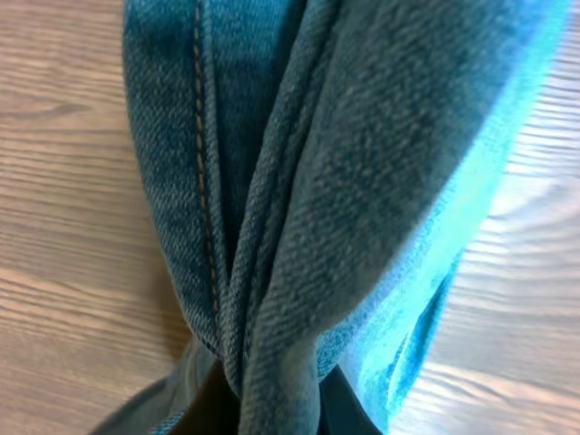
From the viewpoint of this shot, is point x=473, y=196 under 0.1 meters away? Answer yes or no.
no
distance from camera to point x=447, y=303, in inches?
approximately 9.5 inches
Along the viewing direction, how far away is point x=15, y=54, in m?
approximately 0.246 meters
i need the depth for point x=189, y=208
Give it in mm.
approximately 102 millimeters
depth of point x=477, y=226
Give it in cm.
approximately 23.3 centimeters
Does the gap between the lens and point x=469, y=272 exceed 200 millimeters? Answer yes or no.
yes
